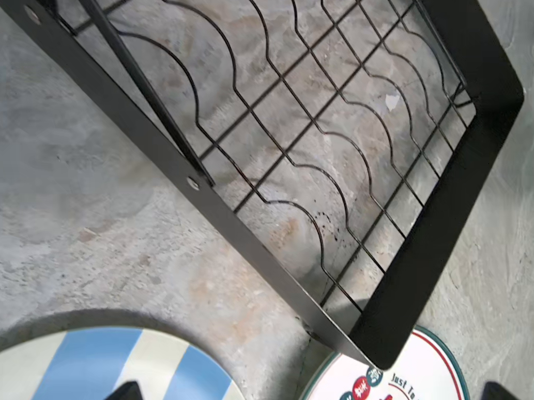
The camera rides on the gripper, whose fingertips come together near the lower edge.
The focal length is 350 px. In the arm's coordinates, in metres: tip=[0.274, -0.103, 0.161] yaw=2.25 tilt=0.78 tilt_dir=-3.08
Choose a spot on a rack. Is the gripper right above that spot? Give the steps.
Rack: at (444, 224)
Where the gripper would land: (193, 309)
Offset right in the image ≈ 0.176 m
Offset up in the image ≈ 0.054 m
Image right, in the arm's axes = (cos(yaw), sin(yaw)) = (cos(2.25), sin(2.25)) = (-0.628, 0.778)
Image up, in the arm's axes = (-sin(yaw), cos(yaw)) = (-0.778, -0.628)
Move = offset right * image right + offset up * image up = 0.176 * (-0.628, 0.778) + 0.054 * (-0.778, -0.628) = (-0.153, 0.103) m
New position = tip + move = (0.274, -0.103) + (-0.153, 0.103) = (0.121, 0.000) m
Length of the move = sqrt((-0.153)^2 + 0.103^2) = 0.184 m
Lined up (within 0.02 m)? 0.184 >= 0.02, so no
